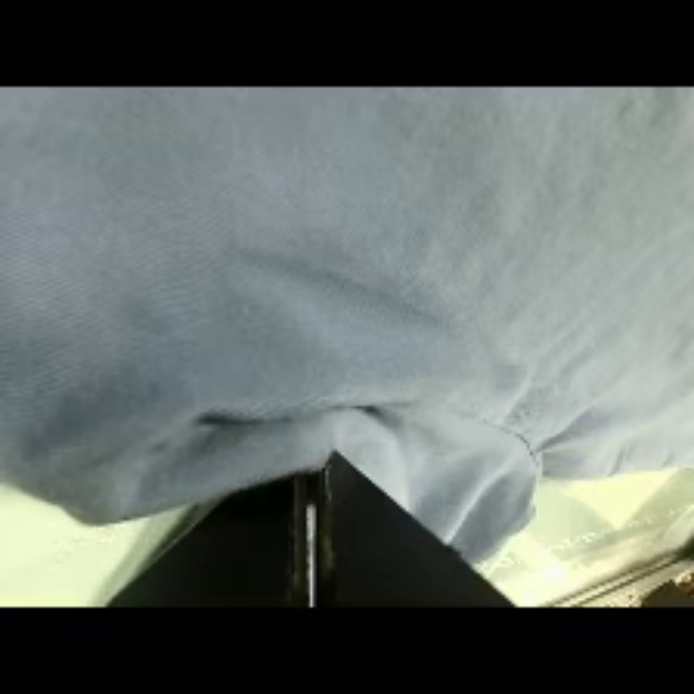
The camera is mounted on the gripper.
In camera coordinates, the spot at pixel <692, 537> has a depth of 63 centimeters.
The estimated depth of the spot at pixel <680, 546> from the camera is 63 centimeters.
